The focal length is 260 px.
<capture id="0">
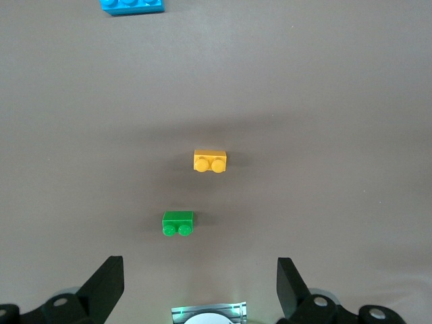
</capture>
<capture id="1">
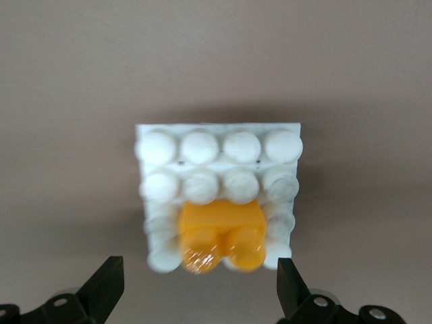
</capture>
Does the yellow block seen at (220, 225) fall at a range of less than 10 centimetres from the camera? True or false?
False.
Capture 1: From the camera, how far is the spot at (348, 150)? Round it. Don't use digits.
Twenty-two centimetres.
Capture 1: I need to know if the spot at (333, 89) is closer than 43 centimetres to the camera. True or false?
True.
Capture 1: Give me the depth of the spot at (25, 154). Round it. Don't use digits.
Twenty-one centimetres.
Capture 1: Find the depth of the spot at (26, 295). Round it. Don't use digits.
Twenty-six centimetres.
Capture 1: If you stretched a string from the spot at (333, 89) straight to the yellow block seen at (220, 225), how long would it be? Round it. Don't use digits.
Fourteen centimetres.
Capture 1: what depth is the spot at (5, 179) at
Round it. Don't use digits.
Twenty-two centimetres.
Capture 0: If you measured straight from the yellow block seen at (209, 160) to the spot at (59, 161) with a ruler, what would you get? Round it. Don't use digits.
Thirty-one centimetres.
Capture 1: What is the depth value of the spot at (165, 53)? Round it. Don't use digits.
Nineteen centimetres.
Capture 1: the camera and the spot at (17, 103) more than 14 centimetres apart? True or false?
True.
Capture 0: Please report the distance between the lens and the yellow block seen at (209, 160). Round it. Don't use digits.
Fifty centimetres.
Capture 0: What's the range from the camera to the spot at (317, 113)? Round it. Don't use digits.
Fifty-two centimetres.
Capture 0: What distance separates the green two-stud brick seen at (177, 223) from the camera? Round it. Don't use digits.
Fifty-five centimetres.
